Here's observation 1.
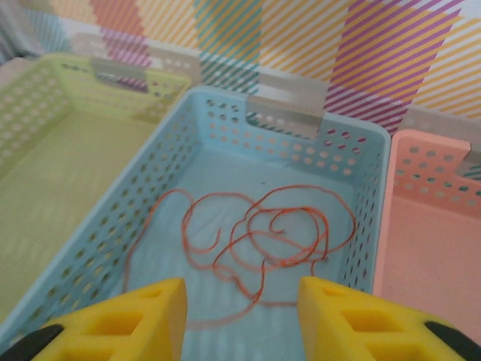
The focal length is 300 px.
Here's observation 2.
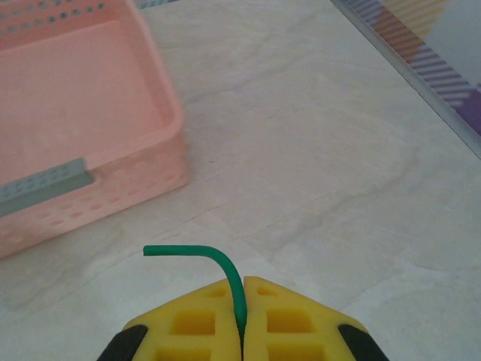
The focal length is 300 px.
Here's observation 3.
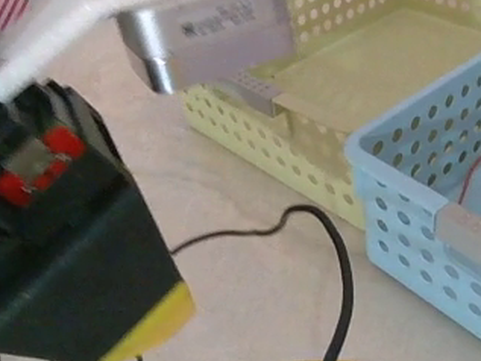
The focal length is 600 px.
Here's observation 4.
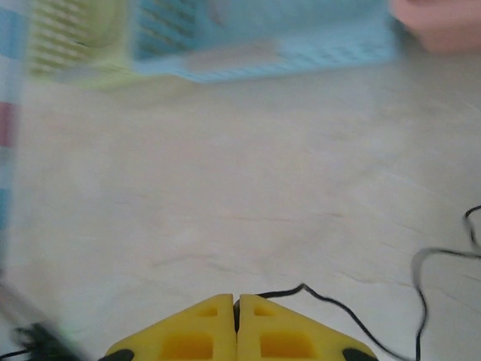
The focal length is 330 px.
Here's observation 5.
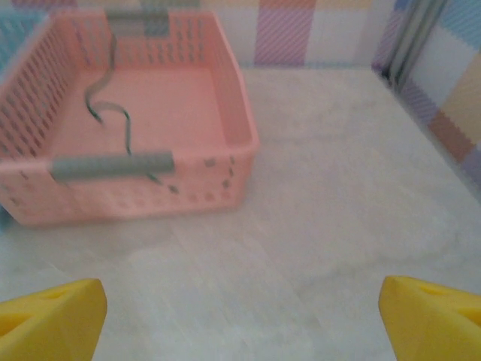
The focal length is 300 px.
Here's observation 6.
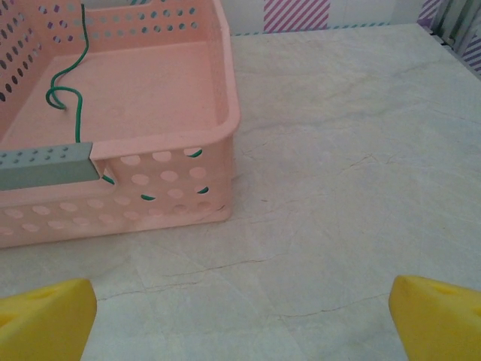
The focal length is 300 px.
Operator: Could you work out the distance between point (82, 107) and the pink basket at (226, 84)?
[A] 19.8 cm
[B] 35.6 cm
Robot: [A]
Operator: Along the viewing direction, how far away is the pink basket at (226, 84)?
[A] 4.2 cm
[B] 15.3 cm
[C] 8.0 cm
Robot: [B]
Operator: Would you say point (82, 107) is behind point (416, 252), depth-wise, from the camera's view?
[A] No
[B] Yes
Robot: [B]
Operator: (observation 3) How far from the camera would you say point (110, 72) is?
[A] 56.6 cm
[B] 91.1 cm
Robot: [A]
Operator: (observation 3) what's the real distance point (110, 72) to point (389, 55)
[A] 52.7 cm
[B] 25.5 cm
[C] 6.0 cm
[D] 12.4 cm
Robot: [B]
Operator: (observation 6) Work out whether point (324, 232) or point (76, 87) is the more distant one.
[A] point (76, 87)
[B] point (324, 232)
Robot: [A]
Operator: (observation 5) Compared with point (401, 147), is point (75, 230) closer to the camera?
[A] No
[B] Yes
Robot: [B]
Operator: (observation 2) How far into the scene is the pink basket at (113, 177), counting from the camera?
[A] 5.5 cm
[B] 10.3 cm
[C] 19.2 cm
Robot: [C]
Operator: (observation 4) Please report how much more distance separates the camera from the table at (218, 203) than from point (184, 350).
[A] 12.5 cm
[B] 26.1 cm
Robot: [B]
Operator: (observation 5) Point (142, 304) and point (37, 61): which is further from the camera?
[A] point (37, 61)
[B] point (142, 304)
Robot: [A]
